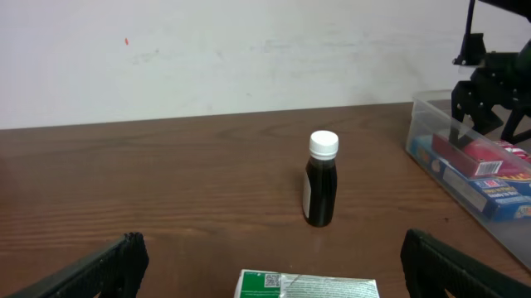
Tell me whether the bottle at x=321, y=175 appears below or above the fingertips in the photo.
above
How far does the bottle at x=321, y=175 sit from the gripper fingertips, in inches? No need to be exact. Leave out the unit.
8
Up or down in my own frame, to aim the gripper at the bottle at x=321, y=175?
down
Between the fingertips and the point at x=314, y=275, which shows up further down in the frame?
the point at x=314, y=275
